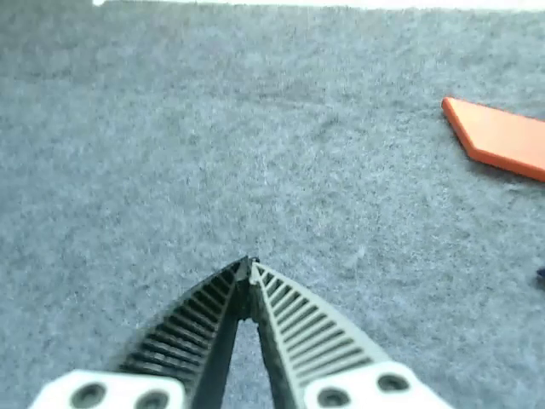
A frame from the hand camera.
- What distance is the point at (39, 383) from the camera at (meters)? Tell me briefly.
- The point at (39, 383) appears at a camera distance of 0.230 m.
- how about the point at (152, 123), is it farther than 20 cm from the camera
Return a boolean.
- true
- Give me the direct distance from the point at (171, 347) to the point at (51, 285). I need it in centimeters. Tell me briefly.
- Straight-line distance, the point at (171, 347) to the point at (51, 285): 21.0 cm.
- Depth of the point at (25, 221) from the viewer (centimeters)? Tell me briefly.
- From the viewpoint of this photo, the point at (25, 221) is 28.5 cm away.
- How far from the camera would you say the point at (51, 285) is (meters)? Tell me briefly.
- The range from the camera to the point at (51, 285) is 0.257 m.
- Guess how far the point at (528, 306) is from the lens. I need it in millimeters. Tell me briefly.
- In this image, the depth of the point at (528, 306) is roughly 179 mm.
